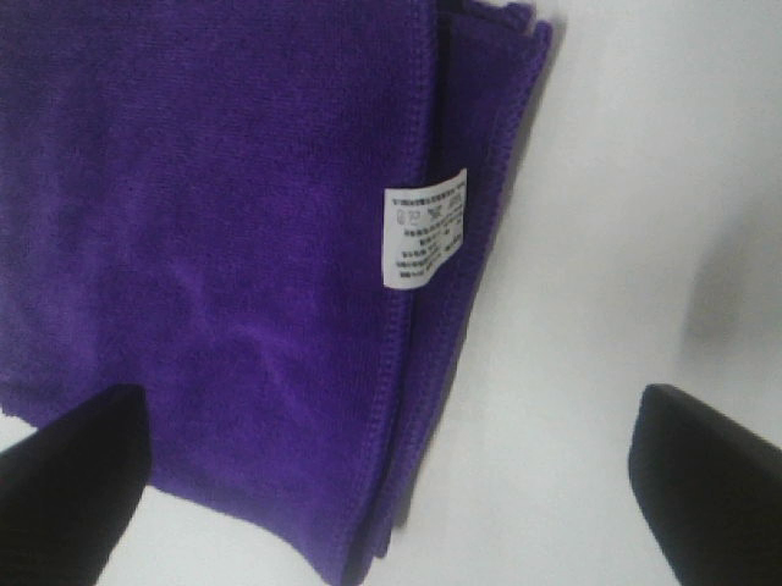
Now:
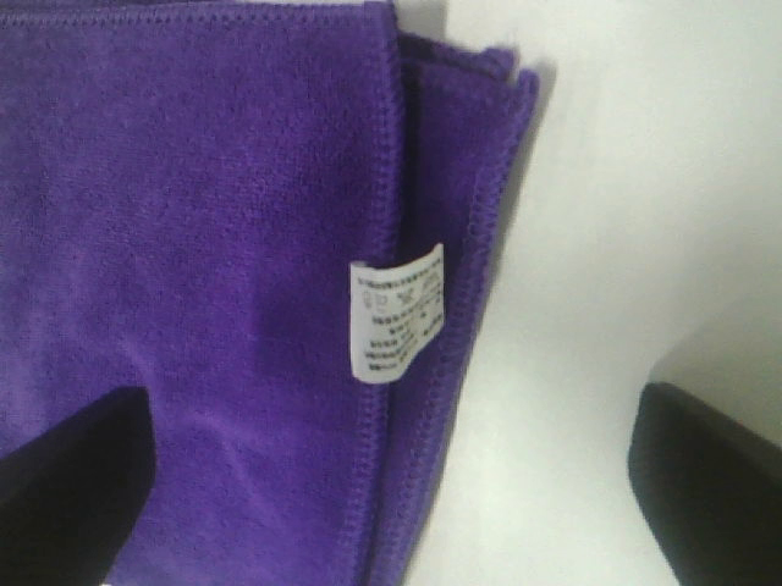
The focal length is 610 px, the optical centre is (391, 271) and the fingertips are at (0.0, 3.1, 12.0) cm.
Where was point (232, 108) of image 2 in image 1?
[285, 53]
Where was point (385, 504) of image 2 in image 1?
[405, 400]
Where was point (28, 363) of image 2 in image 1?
[81, 286]
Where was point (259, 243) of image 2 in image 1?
[303, 174]
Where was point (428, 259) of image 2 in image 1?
[454, 181]
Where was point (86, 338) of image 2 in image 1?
[138, 262]
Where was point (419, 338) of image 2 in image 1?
[442, 253]
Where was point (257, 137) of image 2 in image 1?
[306, 79]
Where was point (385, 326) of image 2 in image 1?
[416, 238]
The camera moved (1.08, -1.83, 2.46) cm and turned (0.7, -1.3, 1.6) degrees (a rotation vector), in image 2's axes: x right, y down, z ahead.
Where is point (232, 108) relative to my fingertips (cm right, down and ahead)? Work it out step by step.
Same point in image 1: (285, 53)
Lens distortion: small
Corrected for the turn = (285, 53) rotated by (-0.7, 1.3, -1.6) degrees = (294, 65)
Parallax in x = 294 - 232 = 62 px
Pixels from centre = 294 - 391 = -97 px
Depth = (focal length × move right - pixels from centre × move ahead) / parallax = (610 × 1.08 - (-97) × 2.46) / 62 = (658.8 - (-238.62)) / 62 = 897.42 / 62 = 14.5 cm
Right of the camera = (x - centre x) × depth / focal length = (232 - 391) × 14.5 / 610 = -3.8 cm
Down from the camera = (y - centre y) × depth / focal length = (108 - 271) × 14.5 / 610 = -3.9 cm
Offset = (right, down, depth) - fingertips = (-3.8, -3.9, 14.5) - (0.0, 3.1, 12.0) = (-3.8, -7.0, 2.5) cm
Would closing now pinch that exact spot? no
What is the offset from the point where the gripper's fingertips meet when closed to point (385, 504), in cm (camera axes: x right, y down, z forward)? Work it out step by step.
Same point in image 1: (405, 400)
Lens distortion: small
Corrected for the turn = (405, 400) rotated by (-0.7, 1.3, -1.6) degrees = (423, 407)
Parallax in y = 407 - 504 = -97 px
Pixels from centre = 407 - 271 = 136 px
Depth = (focal length × move down - pixels from centre × move ahead) / parallax = (610 × (-1.83) - 136 × 2.46) / (-97) = (-1116.3 - 334.56) / (-97) = -1450.86 / (-97) = 15.0 cm
Right of the camera = (x - centre x) × depth / focal length = (385 - 391) × 15.0 / 610 = -0.1 cm
Down from the camera = (y - centre y) × depth / focal length = (504 - 271) × 15.0 / 610 = 5.7 cm
Offset = (right, down, depth) - fingertips = (-0.1, 5.7, 15.0) - (0.0, 3.1, 12.0) = (-0.1, 2.6, 3.0) cm
Would closing now pinch that exact spot? no
